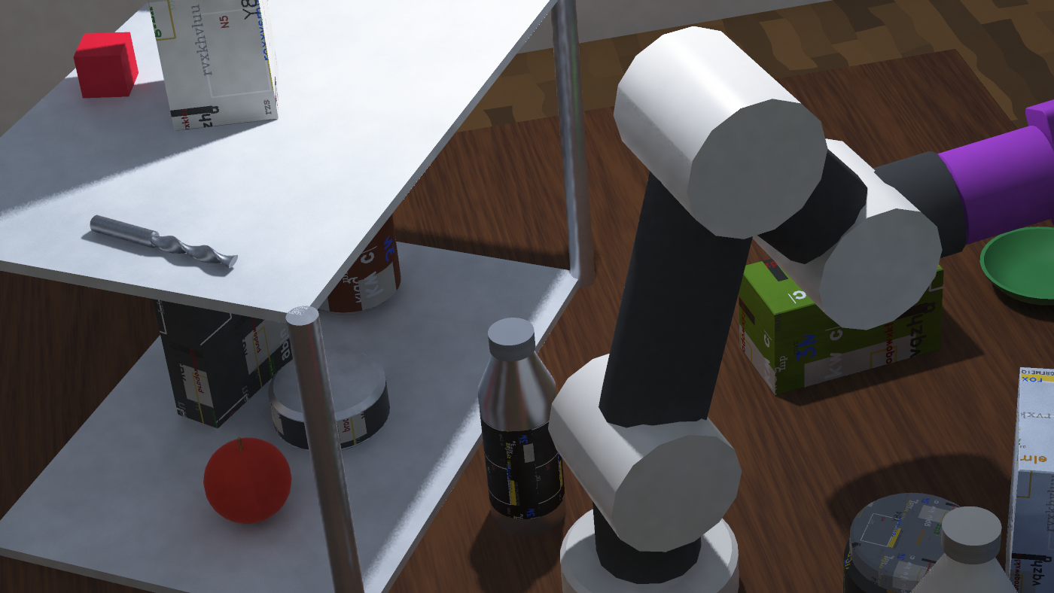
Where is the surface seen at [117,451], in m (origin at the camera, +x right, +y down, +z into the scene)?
(-0.296, 0.112, 1.522)

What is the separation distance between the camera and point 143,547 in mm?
1435

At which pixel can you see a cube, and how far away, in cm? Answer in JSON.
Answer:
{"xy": [106, 65], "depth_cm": 141.4}

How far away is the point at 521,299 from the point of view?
1.636 metres

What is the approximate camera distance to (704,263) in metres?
1.206

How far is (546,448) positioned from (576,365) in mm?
193

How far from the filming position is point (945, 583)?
109.0 cm

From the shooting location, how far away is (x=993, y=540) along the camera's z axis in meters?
1.069

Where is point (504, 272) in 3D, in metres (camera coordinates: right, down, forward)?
(-0.018, -0.019, 1.668)

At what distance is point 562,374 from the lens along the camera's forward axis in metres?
1.569

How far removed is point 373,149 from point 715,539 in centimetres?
33.4

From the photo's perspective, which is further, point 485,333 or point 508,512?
point 485,333

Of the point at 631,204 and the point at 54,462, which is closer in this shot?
the point at 54,462

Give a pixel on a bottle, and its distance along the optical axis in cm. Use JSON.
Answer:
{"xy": [519, 433], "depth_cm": 137.5}

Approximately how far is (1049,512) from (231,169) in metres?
0.546

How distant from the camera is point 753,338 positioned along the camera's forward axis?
1.543 metres

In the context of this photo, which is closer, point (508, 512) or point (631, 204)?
point (508, 512)

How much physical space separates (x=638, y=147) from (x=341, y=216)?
7.79 inches

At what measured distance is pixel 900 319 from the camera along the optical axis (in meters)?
1.529
